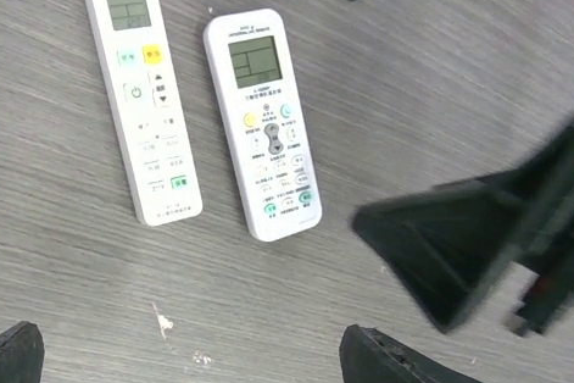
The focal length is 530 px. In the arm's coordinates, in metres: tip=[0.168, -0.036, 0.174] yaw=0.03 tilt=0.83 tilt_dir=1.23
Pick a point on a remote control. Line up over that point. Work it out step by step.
Remote control: pixel (122, 0)
Spot straight below the gripper: (94, 270)
Error right in the picture ≈ 0.012 m
Error up in the picture ≈ 0.144 m
Picture right, in the arm's axes = (cos(yaw), sin(yaw)) = (cos(0.03), sin(0.03)) = (1.000, 0.030)
Picture up, in the arm's axes = (-sin(yaw), cos(yaw)) = (-0.030, 1.000)
Move = error right · picture right + error up · picture up = 0.012 · (1.000, 0.030) + 0.144 · (-0.030, 1.000) = (0.008, 0.144) m
New position = tip + move = (0.168, -0.036) + (0.008, 0.144) = (0.176, 0.108) m
Distance to move = √(0.008² + 0.144²) = 0.144 m
Lined up before the move (within 0.02 m)? 0.144 ≥ 0.02, so no
